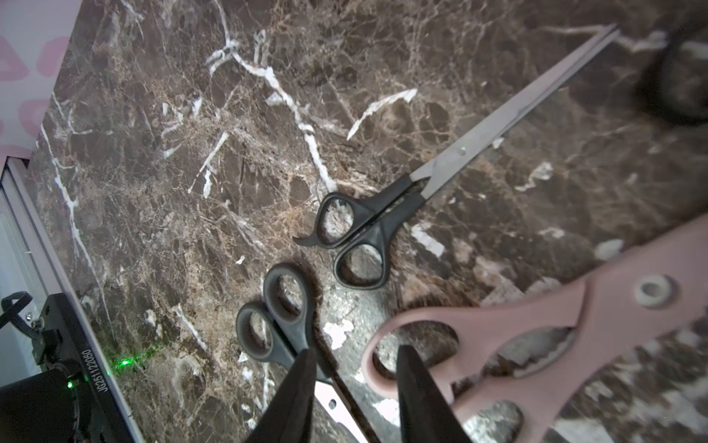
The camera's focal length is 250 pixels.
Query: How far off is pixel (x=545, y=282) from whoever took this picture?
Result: around 10.4 centimetres
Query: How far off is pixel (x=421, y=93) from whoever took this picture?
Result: around 12.5 centimetres
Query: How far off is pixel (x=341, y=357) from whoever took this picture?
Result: around 13.9 centimetres
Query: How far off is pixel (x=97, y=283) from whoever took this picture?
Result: around 24.0 centimetres
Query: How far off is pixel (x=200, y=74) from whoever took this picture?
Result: around 18.8 centimetres
